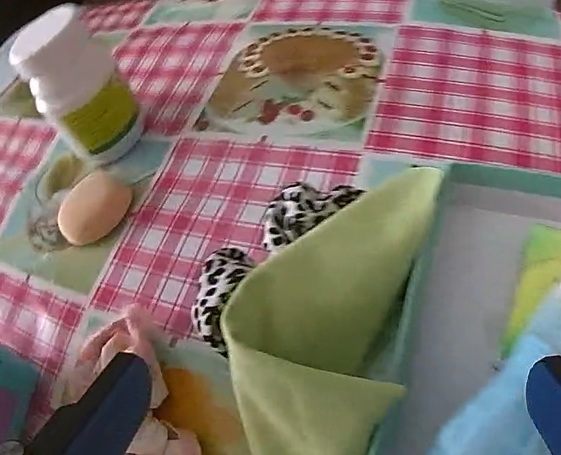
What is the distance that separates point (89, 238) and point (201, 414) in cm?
12.8

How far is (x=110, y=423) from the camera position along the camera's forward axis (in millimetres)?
87

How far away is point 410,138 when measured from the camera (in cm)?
24.1

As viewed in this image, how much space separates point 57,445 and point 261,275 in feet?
0.329

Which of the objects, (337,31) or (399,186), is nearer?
(399,186)

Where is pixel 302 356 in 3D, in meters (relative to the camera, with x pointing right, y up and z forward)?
(0.007, -0.048, 0.162)

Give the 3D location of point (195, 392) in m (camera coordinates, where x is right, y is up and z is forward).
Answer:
(-0.039, -0.074, 0.192)

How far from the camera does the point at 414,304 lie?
0.163 meters

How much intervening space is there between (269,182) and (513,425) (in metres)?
0.176

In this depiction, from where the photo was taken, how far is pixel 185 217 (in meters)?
0.251

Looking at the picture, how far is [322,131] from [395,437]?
173mm

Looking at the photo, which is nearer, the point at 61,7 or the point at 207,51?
the point at 61,7

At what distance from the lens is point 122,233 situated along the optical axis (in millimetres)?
257

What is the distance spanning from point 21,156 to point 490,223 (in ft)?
1.135

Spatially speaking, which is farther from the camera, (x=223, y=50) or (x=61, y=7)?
(x=223, y=50)

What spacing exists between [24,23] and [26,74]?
527 mm

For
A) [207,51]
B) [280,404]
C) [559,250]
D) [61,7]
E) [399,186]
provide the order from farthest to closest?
[207,51], [61,7], [399,186], [559,250], [280,404]

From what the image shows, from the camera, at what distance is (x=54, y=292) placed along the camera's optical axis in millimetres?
246

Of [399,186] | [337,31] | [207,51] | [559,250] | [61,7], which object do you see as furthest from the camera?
[207,51]

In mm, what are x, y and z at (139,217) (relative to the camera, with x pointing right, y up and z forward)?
(-84, 6, 260)

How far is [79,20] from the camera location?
0.748 ft

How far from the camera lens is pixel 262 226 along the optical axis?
233 millimetres

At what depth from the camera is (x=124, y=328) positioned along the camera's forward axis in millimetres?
200
